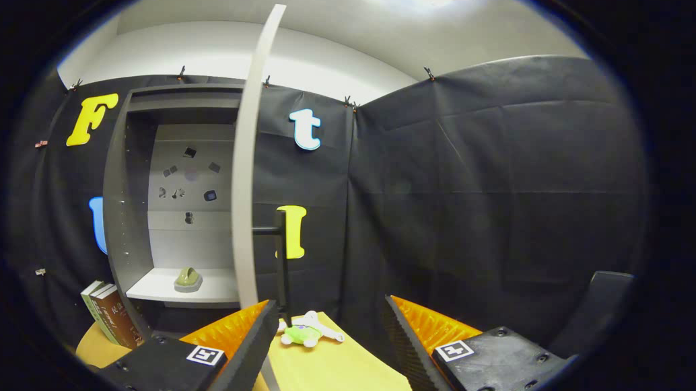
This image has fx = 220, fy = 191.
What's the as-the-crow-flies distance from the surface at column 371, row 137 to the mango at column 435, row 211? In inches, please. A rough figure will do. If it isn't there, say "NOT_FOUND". NOT_FOUND
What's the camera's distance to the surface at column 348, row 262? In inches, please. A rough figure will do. 48 inches
